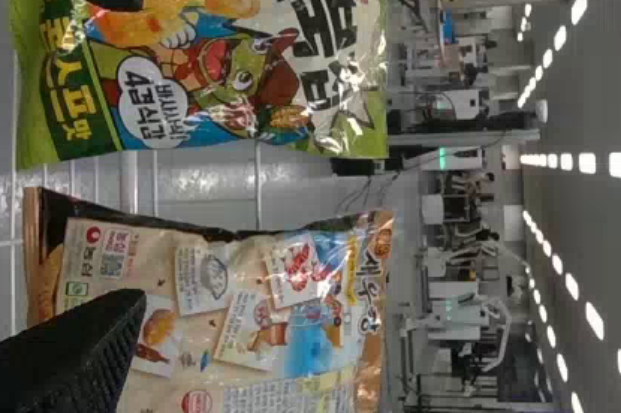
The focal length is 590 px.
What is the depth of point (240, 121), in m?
0.35
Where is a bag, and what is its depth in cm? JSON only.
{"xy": [256, 38], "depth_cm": 34.0}
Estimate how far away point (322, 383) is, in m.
0.34
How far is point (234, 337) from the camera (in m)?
0.31
